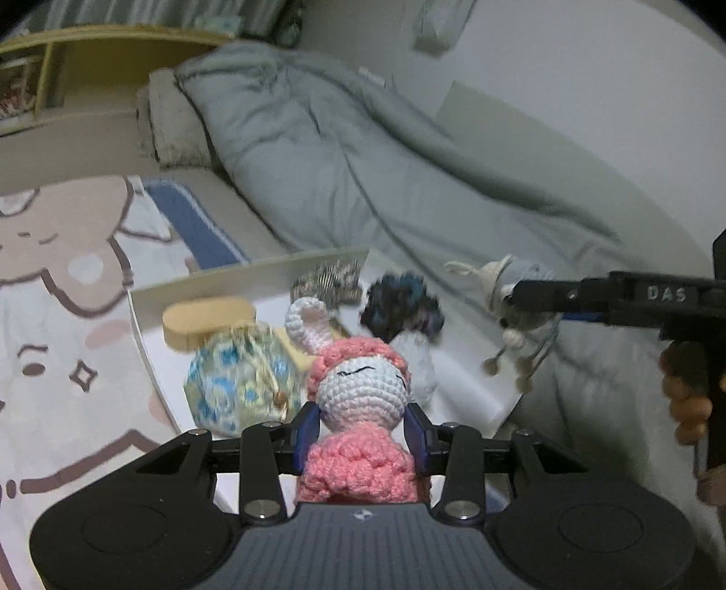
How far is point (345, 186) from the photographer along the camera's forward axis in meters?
0.497

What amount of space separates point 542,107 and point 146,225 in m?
0.933

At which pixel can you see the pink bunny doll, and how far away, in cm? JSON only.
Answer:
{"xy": [359, 400], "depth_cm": 13.1}

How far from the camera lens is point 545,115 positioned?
2.169ft

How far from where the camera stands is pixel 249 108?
56.1cm

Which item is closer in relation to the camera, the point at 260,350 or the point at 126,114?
the point at 260,350

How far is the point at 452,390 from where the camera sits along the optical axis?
364mm

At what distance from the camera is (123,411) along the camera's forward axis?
0.208m

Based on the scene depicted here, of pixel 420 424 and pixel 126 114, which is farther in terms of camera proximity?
pixel 126 114

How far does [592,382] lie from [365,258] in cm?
33.4

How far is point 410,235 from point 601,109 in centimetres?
69.8

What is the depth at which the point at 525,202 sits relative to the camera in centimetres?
63.0

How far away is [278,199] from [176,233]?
18.9 cm

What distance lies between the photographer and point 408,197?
0.469 meters

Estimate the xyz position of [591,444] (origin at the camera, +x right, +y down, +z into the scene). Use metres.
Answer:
(0.272, 0.133, 0.321)

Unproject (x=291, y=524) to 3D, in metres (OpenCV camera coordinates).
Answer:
(-0.014, 0.036, 0.056)

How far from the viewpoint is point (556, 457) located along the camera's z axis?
0.079 m

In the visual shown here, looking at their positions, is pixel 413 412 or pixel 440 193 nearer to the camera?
pixel 413 412
